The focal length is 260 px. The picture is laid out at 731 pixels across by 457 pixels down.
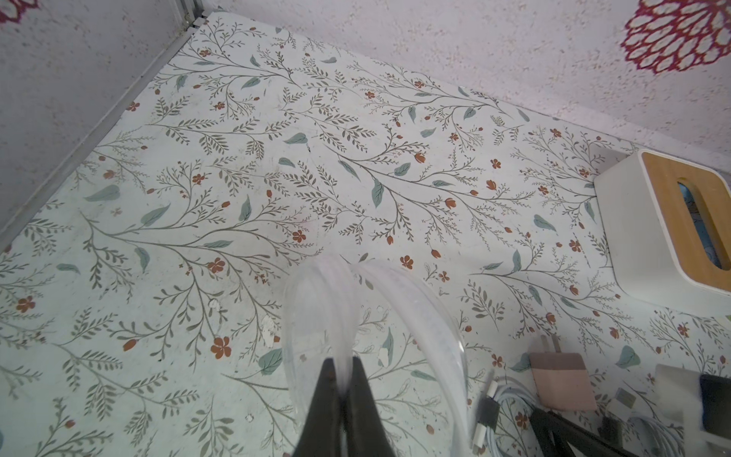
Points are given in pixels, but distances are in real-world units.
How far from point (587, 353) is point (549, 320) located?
4.5cm

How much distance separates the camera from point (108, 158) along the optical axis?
11.63 inches

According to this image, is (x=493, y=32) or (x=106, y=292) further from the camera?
(x=493, y=32)

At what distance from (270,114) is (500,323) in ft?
1.215

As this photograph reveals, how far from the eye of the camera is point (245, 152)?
1.054 feet

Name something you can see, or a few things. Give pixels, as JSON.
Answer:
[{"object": "clear oval case", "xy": [415, 301]}]

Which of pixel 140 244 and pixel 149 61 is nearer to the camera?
pixel 140 244

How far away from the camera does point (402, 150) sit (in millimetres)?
353

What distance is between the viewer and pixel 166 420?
0.684ft

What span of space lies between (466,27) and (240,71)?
0.346 metres

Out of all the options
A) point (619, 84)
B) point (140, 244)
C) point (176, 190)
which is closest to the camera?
point (140, 244)

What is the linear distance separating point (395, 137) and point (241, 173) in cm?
21.1

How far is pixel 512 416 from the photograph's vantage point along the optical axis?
0.783 feet

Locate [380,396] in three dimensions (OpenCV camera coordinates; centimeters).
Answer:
(2.9, 14.1, 22.6)

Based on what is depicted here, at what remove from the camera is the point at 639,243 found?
0.307 meters

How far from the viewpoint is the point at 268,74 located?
15.02 inches

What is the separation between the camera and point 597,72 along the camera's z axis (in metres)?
0.394

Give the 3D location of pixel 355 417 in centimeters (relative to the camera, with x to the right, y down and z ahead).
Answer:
(0.2, 4.9, 6.9)
